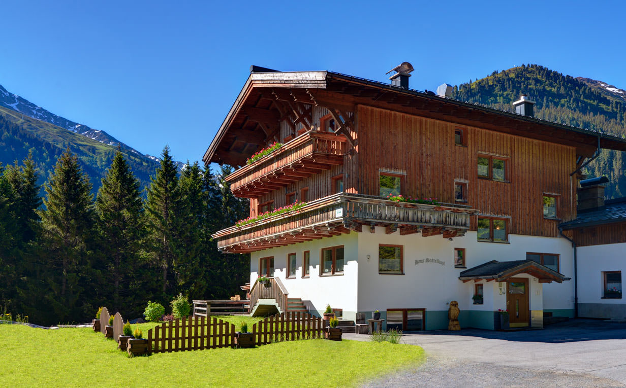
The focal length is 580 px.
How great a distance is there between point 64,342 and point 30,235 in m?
36.3

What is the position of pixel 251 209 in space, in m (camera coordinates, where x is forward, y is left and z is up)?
(41.31, 4.39, -1.13)

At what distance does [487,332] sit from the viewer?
87.0ft

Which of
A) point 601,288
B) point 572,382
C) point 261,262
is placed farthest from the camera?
point 261,262

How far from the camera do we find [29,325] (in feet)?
95.3

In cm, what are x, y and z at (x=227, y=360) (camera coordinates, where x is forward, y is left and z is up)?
(1641, 242, -475)

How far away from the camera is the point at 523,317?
28953 millimetres

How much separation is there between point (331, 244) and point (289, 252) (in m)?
5.73

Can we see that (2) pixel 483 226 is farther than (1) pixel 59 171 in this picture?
No

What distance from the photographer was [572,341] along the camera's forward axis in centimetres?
2227

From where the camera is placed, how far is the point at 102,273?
49.9 metres

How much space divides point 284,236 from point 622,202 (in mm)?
20648

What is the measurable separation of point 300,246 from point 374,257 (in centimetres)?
688

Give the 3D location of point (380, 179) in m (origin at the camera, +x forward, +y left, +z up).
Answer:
(27.94, -3.26, 0.71)

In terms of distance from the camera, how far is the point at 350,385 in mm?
12805

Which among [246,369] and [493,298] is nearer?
[246,369]

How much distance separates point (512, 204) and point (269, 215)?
13.8 metres

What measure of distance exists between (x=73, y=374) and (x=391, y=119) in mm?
19072

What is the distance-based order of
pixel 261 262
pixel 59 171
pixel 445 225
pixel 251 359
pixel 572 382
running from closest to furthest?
pixel 572 382 → pixel 251 359 → pixel 445 225 → pixel 261 262 → pixel 59 171

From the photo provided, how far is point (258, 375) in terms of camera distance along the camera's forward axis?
1403 centimetres

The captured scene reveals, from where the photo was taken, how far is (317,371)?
1459 centimetres

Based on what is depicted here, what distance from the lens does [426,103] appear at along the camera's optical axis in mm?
28781

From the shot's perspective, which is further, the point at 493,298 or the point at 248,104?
the point at 248,104
